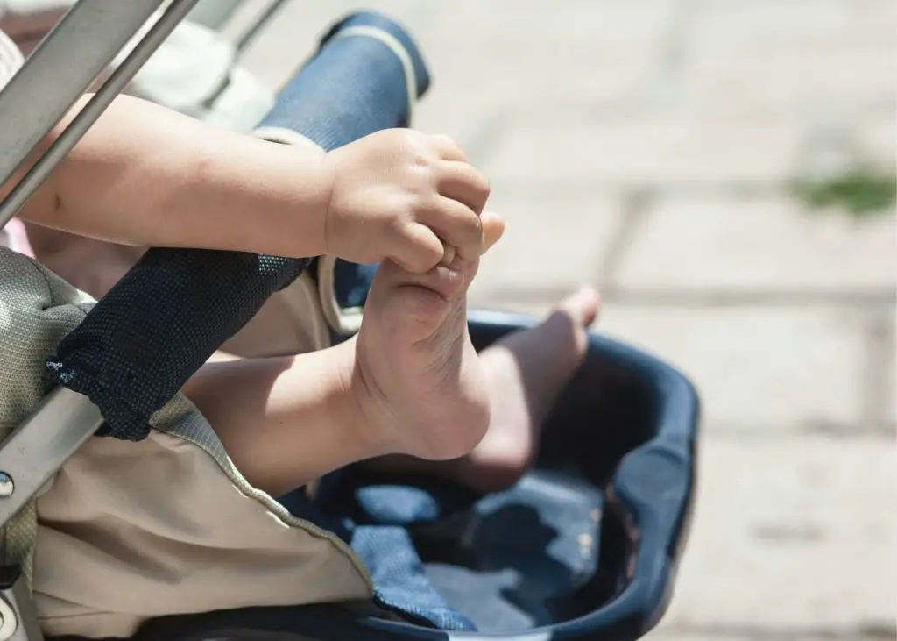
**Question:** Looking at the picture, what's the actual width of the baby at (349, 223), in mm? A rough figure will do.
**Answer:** roughly 187 mm

